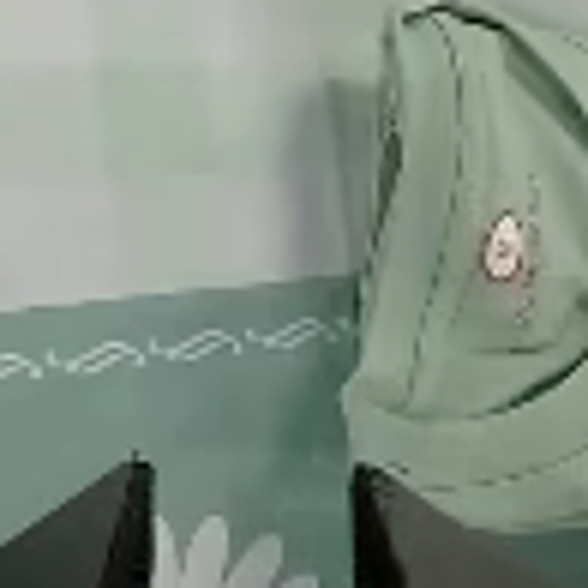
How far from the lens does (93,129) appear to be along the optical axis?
1.540 feet

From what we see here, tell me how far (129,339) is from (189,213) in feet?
0.15

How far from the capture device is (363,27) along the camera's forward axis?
0.51 metres

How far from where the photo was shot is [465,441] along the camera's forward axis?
0.45 m

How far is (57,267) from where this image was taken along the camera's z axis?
1.512 ft

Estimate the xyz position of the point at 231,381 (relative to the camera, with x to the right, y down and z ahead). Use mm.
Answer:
(-21, 29, 479)

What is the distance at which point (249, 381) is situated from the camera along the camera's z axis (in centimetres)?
48.2

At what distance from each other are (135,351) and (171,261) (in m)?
0.03

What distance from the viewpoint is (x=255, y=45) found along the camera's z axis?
49.4 cm

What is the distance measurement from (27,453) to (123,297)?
59 millimetres

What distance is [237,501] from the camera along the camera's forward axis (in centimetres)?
47.6

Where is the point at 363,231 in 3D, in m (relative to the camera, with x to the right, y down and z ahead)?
(0.024, -0.022, 0.503)

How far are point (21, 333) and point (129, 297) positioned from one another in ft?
0.12

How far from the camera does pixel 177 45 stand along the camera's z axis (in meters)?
0.48

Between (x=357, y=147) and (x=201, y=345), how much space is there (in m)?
0.09

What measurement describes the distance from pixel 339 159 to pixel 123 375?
108mm

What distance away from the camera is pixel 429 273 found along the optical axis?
17.98 inches

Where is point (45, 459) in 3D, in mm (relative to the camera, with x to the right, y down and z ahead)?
(-78, 52, 453)
